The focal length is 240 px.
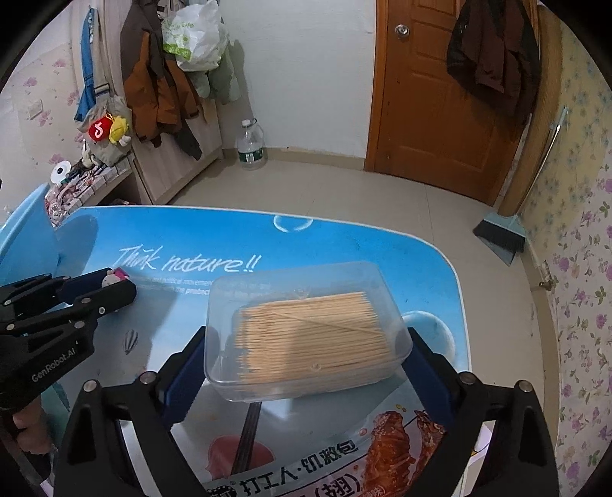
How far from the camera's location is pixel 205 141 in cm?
126.8

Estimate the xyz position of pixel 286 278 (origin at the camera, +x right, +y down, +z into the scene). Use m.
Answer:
(-0.011, 0.009, 0.123)

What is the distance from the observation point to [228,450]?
0.086 m

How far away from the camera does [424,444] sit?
0.253 ft

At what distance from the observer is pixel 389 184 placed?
1259mm

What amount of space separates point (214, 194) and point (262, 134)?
52.1cm

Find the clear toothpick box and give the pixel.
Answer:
(306,329)

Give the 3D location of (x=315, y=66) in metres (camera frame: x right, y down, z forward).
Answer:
(0.046, -1.055, 0.935)

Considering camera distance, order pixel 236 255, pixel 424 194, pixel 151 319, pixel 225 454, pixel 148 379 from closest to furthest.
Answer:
pixel 148 379, pixel 225 454, pixel 151 319, pixel 236 255, pixel 424 194

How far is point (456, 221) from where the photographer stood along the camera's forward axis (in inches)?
41.28

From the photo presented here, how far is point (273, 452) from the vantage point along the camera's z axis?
3.41 inches

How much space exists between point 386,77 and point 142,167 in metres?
1.313

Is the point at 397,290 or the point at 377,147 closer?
the point at 397,290

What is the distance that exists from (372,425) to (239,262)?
14.0 centimetres

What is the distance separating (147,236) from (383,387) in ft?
0.783

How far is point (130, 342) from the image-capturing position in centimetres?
12.2

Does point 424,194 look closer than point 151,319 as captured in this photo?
No

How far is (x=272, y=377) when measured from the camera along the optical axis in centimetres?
8.7
